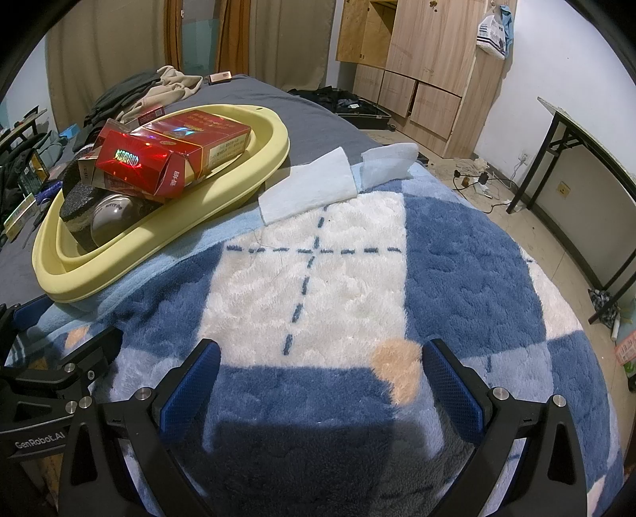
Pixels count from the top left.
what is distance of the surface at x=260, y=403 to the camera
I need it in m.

0.106 m

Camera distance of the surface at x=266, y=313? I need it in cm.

13.6 cm

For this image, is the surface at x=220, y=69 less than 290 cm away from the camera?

yes

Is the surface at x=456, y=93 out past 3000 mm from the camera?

no

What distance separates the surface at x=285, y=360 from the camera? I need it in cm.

12.1 cm

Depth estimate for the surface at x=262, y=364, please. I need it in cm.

11.9 cm

